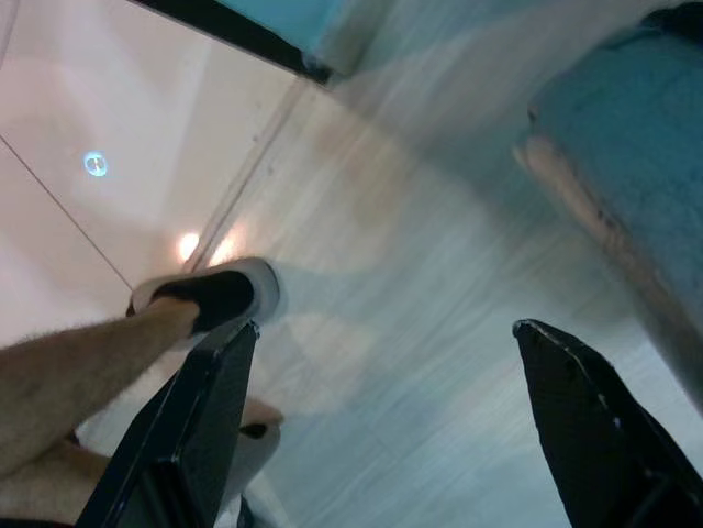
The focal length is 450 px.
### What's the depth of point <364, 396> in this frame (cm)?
The depth is 55.1 cm.

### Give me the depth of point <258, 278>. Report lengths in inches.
I'd estimate 22.4 in.

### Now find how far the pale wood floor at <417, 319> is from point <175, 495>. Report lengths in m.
I get 0.456 m.

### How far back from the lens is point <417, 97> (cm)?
It's about 47.3 cm away.

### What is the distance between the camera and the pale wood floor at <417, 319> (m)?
Estimated at 0.512 m.

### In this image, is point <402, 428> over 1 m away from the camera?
Nope.

